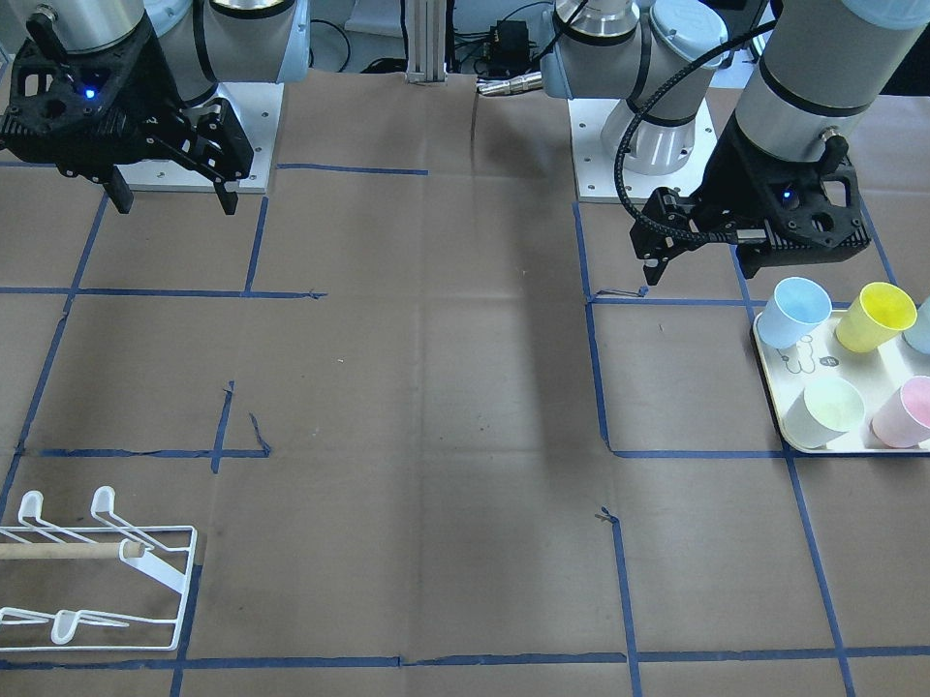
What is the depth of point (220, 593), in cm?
76.2
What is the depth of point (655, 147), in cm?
106.6
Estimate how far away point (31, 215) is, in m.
1.007
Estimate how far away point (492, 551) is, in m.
0.797
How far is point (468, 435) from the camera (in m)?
0.874
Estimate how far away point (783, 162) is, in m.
0.456
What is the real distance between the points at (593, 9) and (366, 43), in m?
1.621
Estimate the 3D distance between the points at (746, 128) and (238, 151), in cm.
37.5
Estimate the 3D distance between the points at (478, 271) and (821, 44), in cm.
64.8
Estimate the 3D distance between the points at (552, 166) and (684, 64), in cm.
25.5
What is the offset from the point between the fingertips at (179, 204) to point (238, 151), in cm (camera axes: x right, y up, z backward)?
7.4, 2.8, 6.3
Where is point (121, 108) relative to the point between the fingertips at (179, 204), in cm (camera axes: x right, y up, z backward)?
1.6, 3.8, 12.8
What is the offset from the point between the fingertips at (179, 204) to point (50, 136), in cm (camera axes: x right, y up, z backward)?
-0.1, 0.2, 17.9
